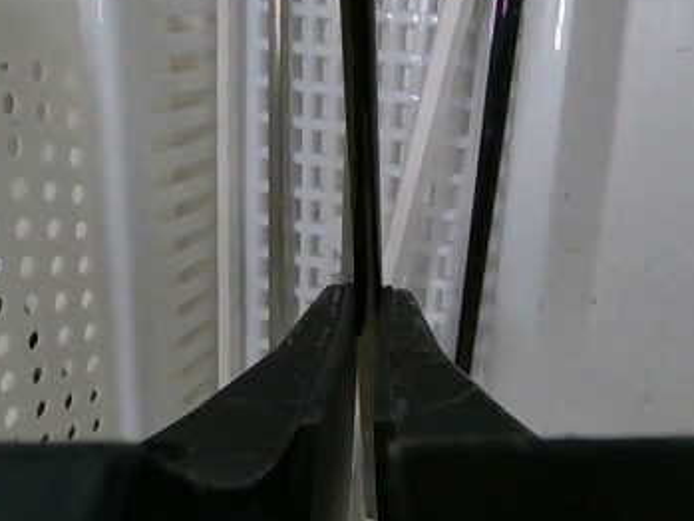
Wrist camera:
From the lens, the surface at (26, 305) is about 176 millimeters away.
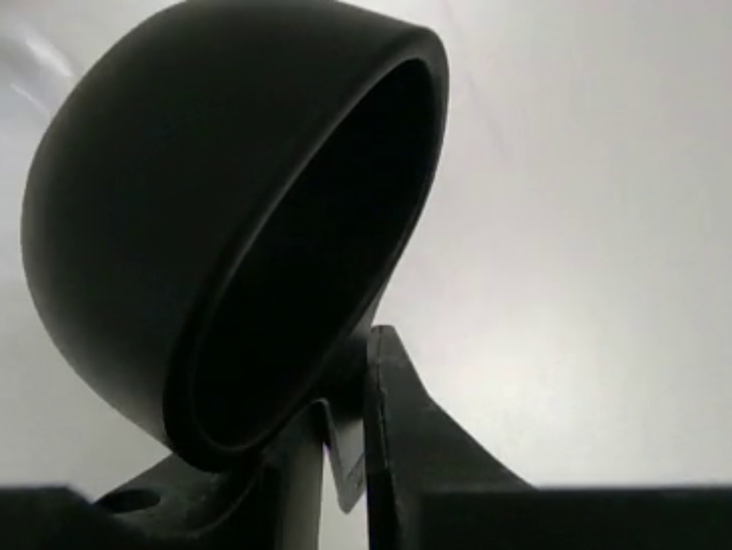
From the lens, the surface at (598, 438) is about 368 millimeters away.
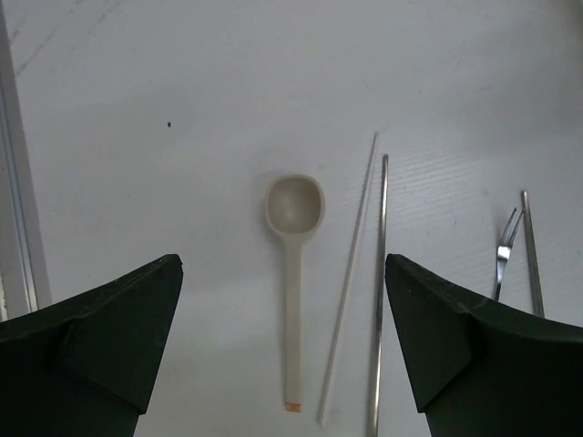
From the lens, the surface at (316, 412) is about 265 millimeters away.
